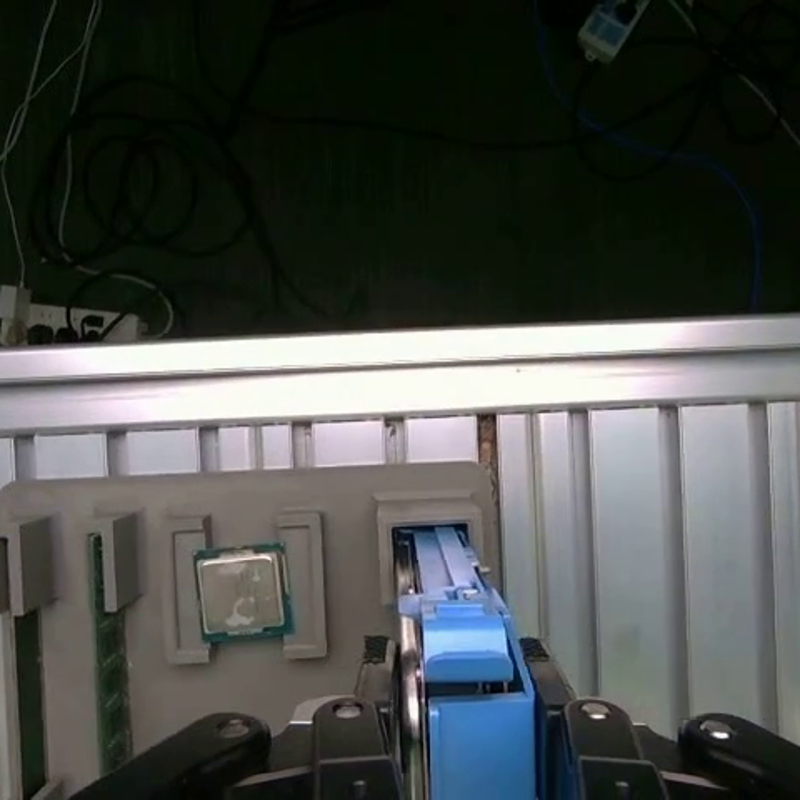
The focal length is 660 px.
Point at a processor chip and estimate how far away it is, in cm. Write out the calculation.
Position in the image: (242, 594)
Edge pixels: (197, 598), (286, 588)
Apparent size = √((286 − 197)² + (598 − 588)²) = 90 px
Real size ≈ 3.6 cm
Distance from the camera = focal length × real size / apparent size = 660 × 3.6 / 90 = 26.4 cm
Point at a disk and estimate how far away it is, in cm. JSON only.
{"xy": [414, 717], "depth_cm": 13.0}
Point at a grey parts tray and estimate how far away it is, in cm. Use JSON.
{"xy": [335, 490], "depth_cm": 27.3}
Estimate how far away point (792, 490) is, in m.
0.286
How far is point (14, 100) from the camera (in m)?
1.083
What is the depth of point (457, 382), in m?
0.282
